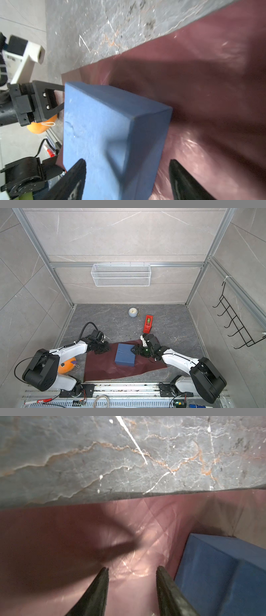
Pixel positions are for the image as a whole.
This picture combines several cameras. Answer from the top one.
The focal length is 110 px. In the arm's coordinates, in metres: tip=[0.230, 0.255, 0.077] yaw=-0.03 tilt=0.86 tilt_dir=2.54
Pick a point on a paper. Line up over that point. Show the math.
Paper: pixel (217, 86)
Spot straight below the gripper: (127, 164)
Offset right in the picture ≈ 0.052 m
Offset up in the picture ≈ 0.062 m
Picture right, in the arm's axes = (cos(yaw), sin(yaw)) = (cos(-0.03), sin(-0.03)) = (1.000, -0.030)
Picture up, in the arm's axes = (-sin(yaw), cos(yaw)) = (0.030, 1.000)
Move = offset right · picture right + offset up · picture up = 0.052 · (1.000, -0.030) + 0.062 · (0.030, 1.000) = (0.054, 0.060) m
New position = tip + move = (0.230, 0.255) + (0.054, 0.060) = (0.284, 0.315) m
Length of the move = √(0.054² + 0.060²) = 0.081 m
Lined up to begin with (within 0.02 m)? 0.081 ≥ 0.02, so no
